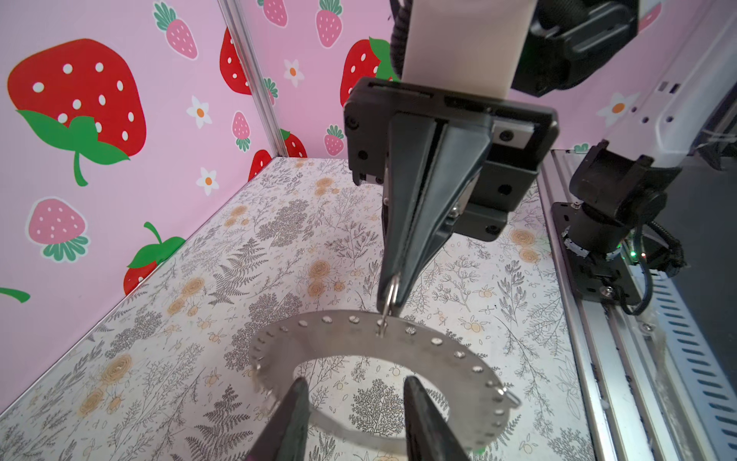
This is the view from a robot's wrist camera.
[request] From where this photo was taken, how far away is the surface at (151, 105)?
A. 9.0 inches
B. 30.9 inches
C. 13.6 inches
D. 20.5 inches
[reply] D. 20.5 inches
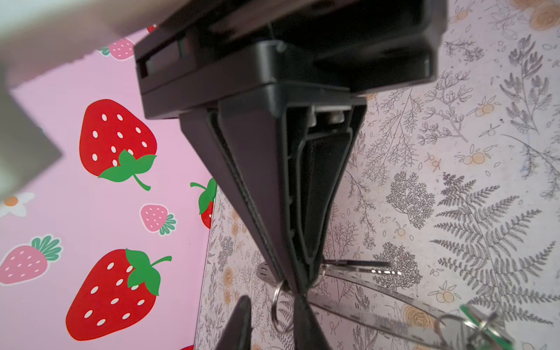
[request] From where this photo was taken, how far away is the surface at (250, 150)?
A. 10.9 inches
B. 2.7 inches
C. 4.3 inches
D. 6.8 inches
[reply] B. 2.7 inches
